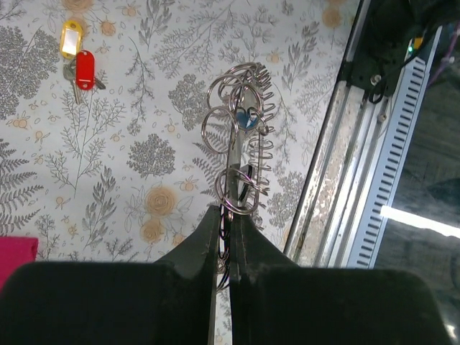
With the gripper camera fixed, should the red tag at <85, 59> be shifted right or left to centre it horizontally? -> right
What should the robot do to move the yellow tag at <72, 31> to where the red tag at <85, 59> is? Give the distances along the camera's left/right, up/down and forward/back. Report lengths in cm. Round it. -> right: 2 cm / down: 4 cm / back: 0 cm
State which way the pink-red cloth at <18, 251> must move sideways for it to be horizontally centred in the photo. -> right
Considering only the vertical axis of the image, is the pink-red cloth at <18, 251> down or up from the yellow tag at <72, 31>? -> down
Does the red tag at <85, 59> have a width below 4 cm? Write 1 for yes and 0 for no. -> 1
